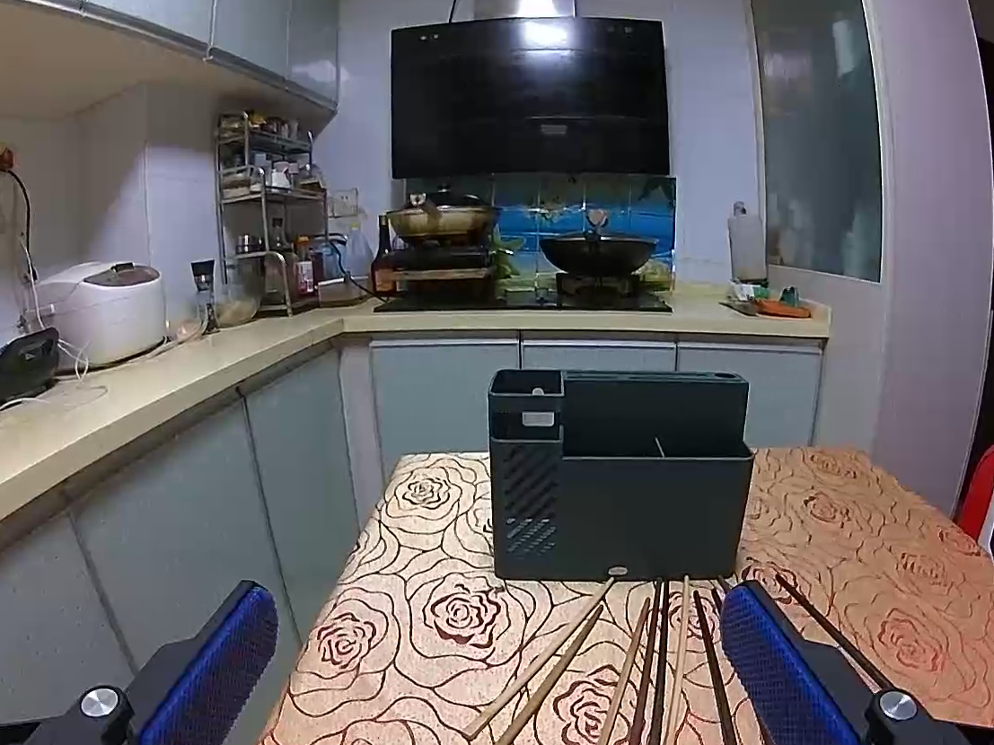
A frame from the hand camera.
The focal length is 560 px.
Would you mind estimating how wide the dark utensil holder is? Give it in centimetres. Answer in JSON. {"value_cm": 20.7}
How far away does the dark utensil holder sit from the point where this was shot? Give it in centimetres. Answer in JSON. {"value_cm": 41.7}
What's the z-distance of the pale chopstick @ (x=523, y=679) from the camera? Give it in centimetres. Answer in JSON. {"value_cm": 34.6}
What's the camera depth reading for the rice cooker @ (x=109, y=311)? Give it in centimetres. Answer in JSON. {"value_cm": 87.2}
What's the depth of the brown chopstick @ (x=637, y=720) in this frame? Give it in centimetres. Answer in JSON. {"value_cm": 30.1}
